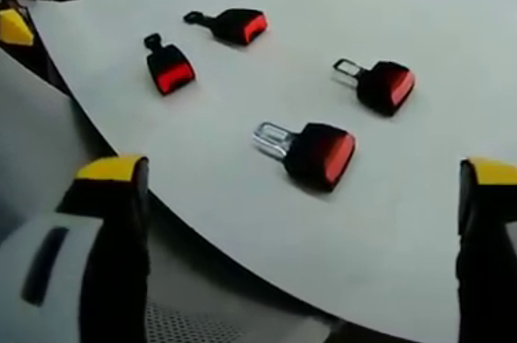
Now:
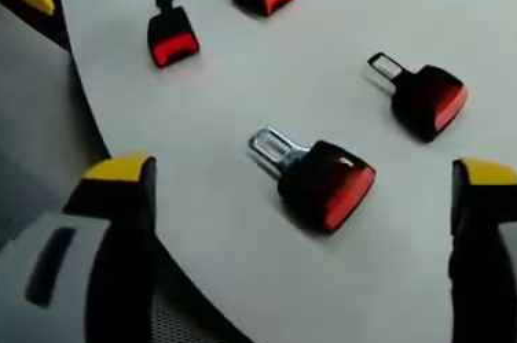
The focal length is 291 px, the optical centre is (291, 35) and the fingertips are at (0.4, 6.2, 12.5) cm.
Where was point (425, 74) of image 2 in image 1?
[379, 68]
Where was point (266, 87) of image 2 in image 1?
[256, 96]
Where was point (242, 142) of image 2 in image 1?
[247, 137]
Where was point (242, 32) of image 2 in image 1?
[227, 59]
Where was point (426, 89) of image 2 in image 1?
[381, 77]
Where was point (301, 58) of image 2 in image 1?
[280, 72]
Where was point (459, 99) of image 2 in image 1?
[408, 81]
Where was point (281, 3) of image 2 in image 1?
[256, 33]
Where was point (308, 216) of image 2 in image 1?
[310, 177]
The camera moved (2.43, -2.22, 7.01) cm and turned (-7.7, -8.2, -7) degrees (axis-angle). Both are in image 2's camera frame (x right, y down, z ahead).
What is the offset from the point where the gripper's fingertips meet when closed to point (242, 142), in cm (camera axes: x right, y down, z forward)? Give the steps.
Match in image 1: (247, 137)
Lens distortion: small
Corrected for the turn = (247, 137) rotated by (7.7, 8.2, 7) degrees = (281, 91)
Disparity in y = 91 − 142 = -51 px
Pixels from centre = 91 − 35 = 56 px
Depth = (focal length × move down − pixels from centre × move ahead) / disparity = (291 × (-2.22) − 56 × 7.01) / (-51) = (-646.02 − 392.56) / (-51) = -1038.58 / (-51) = 20.4 cm
Right of the camera ≈ -3.6 cm
Down from the camera ≈ 8.0 cm
Offset = (right, down, depth) − fingertips = (-3.6, 8.0, 20.4) − (0.4, 6.2, 12.5) = (-4.0, 1.8, 7.9) cm
Would closing now pinch that exact spot? no
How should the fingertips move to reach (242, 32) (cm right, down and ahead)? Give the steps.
Match in image 1: (227, 59)
Lens distortion: small
Corrected for the turn = (227, 59) rotated by (7.7, 8.2, 7) degrees = (270, 14)
Disparity in x = 270 − 242 = 28 px
Pixels from centre = 270 − 291 = -21 px
Depth = (focal length × move right − pixels from centre × move ahead) / disparity = (291 × 2.43 − (-21) × 7.01) / 28 = (707.13 − (-147.21)) / 28 = 854.34 / 28 = 30.5 cm
Right of the camera = (x − centre x) × depth / focal length = (242 − 291) × 30.5 / 291 = -5.1 cm
Down from the camera = (y − centre y) × depth / focal length = (32 − 35) × 30.5 / 291 = -0.3 cm
Offset = (right, down, depth) − fingertips = (-5.1, -0.3, 30.5) − (0.4, 6.2, 12.5) = (-5.5, -6.5, 18.0) cm
Would closing now pinch that exact spot? no
